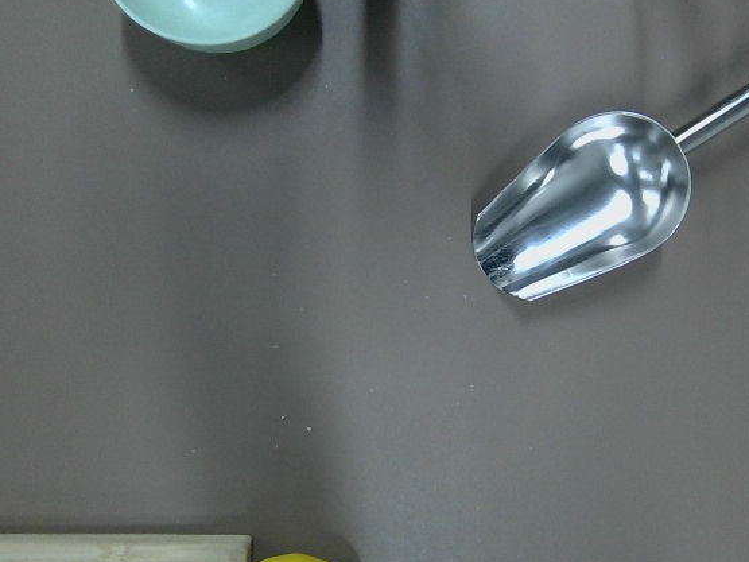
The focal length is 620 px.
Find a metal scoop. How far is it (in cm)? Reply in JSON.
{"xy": [602, 196], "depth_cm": 41.7}
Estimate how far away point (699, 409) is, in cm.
44.8
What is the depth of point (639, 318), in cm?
44.6
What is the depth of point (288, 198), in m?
0.433
